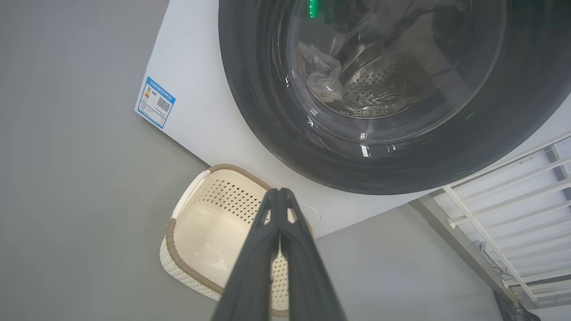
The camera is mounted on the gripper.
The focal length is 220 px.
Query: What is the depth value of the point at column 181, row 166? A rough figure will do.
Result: I'd estimate 514 mm.
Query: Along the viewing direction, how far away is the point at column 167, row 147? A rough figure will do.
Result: It's about 514 mm away.
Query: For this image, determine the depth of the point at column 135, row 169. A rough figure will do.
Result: The camera is 444 mm from the point at column 135, row 169.
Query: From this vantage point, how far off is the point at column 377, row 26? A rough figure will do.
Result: The depth is 306 mm.
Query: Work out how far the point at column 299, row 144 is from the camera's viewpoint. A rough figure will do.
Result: Approximately 380 mm.
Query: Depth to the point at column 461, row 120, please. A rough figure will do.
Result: Around 315 mm.
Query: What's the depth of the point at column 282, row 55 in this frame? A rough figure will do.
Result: Approximately 332 mm.
